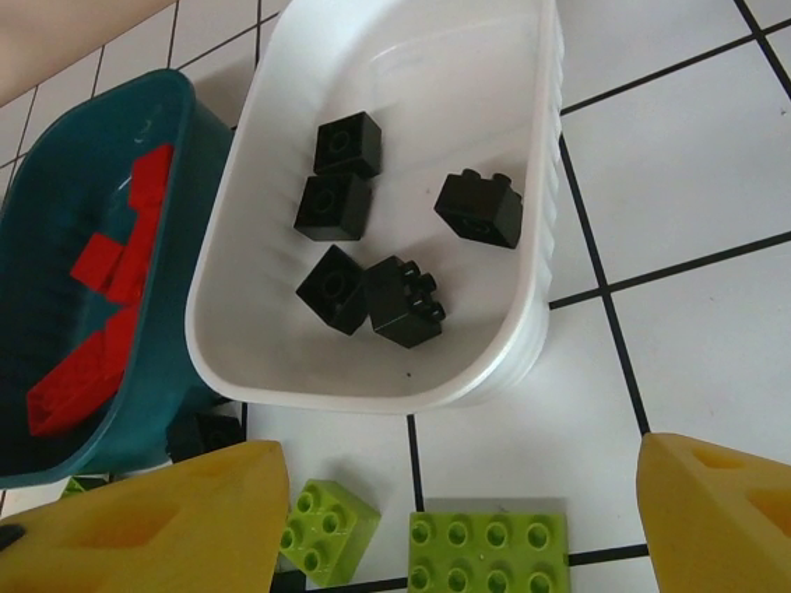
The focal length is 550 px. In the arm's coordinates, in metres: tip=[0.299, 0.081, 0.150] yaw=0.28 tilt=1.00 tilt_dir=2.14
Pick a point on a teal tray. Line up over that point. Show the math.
Teal tray: pixel (66, 195)
Where the gripper would land: (613, 509)
Gap right in the image ≈ -0.343 m
Gap up in the image ≈ 0.216 m
Image right, in the arm's axes = (cos(yaw), sin(yaw)) = (cos(0.28), sin(0.28)) = (0.961, 0.276)
Image up, in the arm's axes = (-sin(yaw), cos(yaw)) = (-0.276, 0.961)
Move = gap right × image right + gap up × image up = -0.343 × (0.961, 0.276) + 0.216 × (-0.276, 0.961) = (-0.389, 0.113) m
Target = tip + move = (0.299, 0.081) + (-0.389, 0.113) = (-0.090, 0.194) m
Length of the move = √((-0.389)² + 0.113²) = 0.405 m
Lined up before moving (within 0.02 m)? 0.405 ≥ 0.02, so no
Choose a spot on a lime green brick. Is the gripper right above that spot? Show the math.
Lime green brick: pixel (330, 526)
Where the gripper would land: (613, 509)
Gap right in the image ≈ -0.113 m
Gap up in the image ≈ -0.003 m
Image right, in the arm's axes = (cos(yaw), sin(yaw)) = (cos(0.28), sin(0.28)) = (0.961, 0.276)
Image up, in the arm's axes = (-sin(yaw), cos(yaw)) = (-0.276, 0.961)
Move = gap right × image right + gap up × image up = -0.113 × (0.961, 0.276) + (-0.003) × (-0.276, 0.961) = (-0.108, -0.034) m
Target = tip + move = (0.299, 0.081) + (-0.108, -0.034) = (0.191, 0.047) m
Length of the move = √((-0.108)² + (-0.034)²) = 0.113 m
Lined up (within 0.02 m)? 0.113 ≥ 0.02, so no
